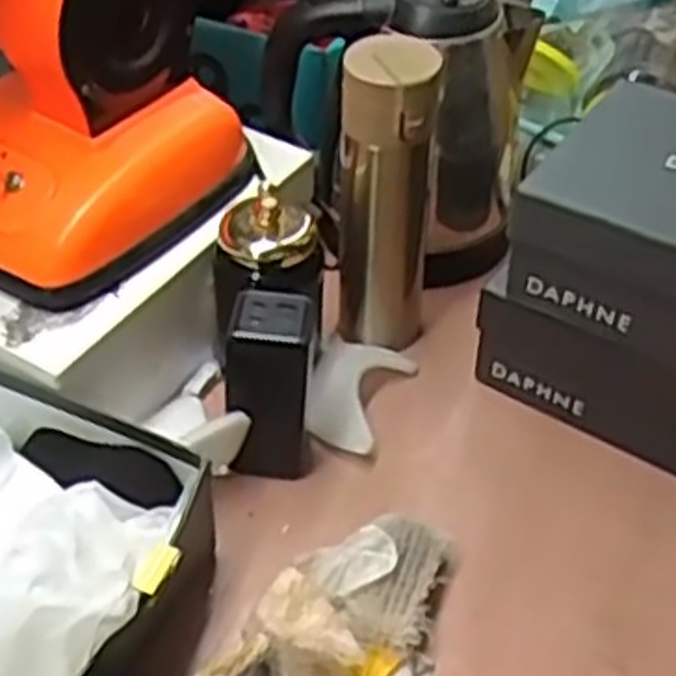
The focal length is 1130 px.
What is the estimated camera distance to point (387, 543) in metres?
0.702

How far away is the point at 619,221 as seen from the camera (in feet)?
2.311

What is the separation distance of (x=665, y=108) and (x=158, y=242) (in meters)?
0.348

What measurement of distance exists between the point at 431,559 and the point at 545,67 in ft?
1.662

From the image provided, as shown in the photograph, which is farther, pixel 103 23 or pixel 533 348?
pixel 533 348

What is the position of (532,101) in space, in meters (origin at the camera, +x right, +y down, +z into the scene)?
(0.182, -0.222, 1.088)

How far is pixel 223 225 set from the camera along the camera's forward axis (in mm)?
774

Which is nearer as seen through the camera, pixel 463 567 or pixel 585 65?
pixel 463 567

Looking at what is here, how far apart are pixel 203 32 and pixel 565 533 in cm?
49.8

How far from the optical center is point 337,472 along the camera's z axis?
793mm

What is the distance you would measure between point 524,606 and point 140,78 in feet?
1.407

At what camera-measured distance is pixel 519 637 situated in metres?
0.702

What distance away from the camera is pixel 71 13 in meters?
0.694

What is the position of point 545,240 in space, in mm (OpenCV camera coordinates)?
(131, -62, 732)

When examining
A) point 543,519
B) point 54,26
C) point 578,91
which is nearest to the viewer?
point 54,26

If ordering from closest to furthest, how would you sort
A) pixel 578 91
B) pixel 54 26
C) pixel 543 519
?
1. pixel 54 26
2. pixel 543 519
3. pixel 578 91

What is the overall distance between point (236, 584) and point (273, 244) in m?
0.227

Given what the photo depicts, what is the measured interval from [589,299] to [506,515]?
0.511 feet

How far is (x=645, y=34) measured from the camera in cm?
107.3

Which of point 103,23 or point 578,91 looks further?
point 578,91

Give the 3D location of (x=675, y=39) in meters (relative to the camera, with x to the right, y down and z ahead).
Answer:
(0.305, -0.270, 1.060)

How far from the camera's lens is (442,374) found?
85.9 cm

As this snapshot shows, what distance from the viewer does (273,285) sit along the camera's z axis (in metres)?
0.741
